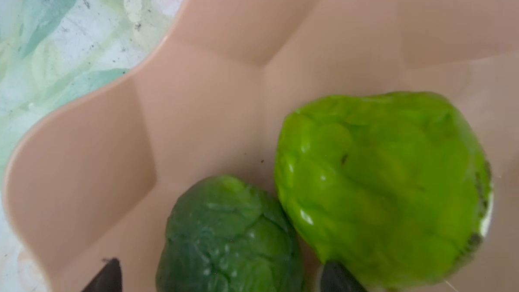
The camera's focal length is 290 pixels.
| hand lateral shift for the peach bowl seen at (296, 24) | Right: 3 cm. |
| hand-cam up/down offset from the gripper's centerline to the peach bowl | Up: 6 cm. |
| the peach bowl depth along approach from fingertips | 6 cm. |
